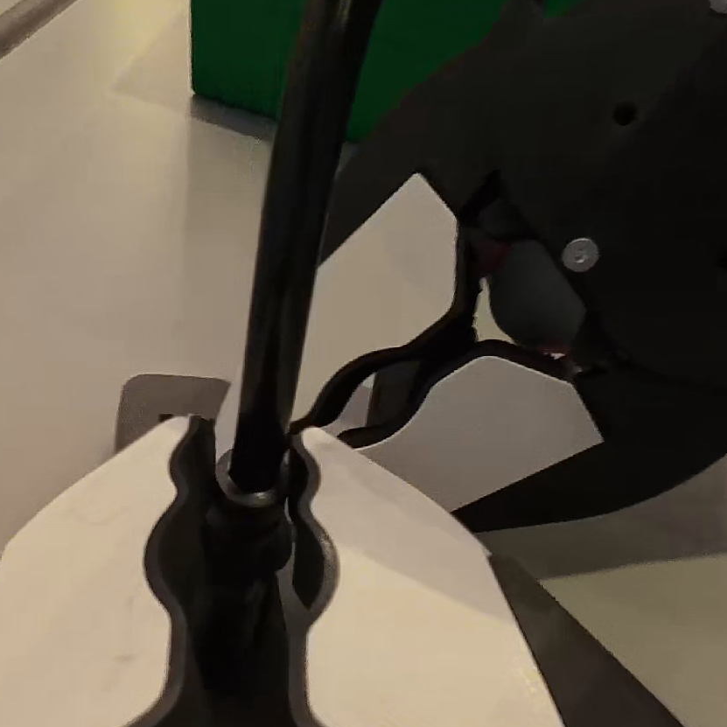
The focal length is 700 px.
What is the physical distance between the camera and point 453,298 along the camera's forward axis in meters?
0.150

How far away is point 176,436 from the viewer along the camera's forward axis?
0.115 meters

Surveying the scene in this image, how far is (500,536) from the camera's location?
0.233 m

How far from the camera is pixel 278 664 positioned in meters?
0.159

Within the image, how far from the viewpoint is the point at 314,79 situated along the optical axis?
0.091 m
